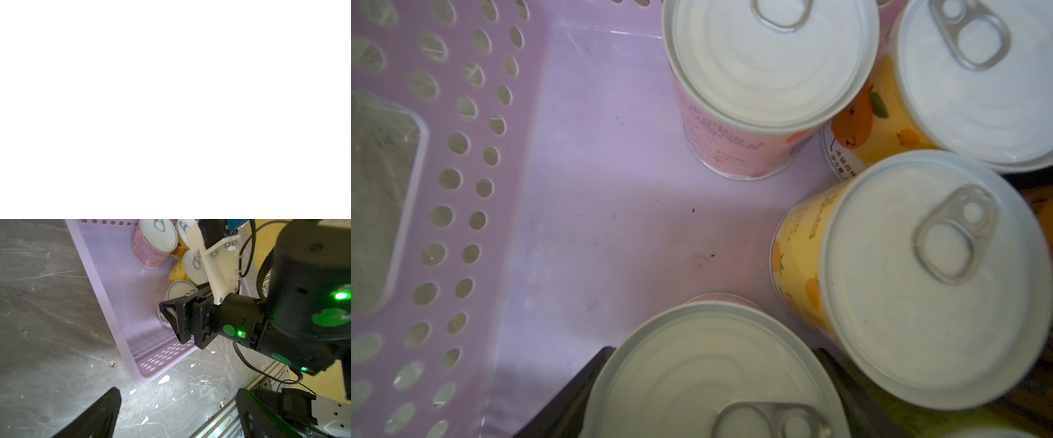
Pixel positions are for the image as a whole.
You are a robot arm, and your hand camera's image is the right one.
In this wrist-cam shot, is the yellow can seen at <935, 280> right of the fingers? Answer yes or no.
Yes.
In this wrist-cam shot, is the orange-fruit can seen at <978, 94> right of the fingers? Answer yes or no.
Yes.
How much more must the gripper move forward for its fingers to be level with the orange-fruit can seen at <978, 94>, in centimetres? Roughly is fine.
About 3 cm.
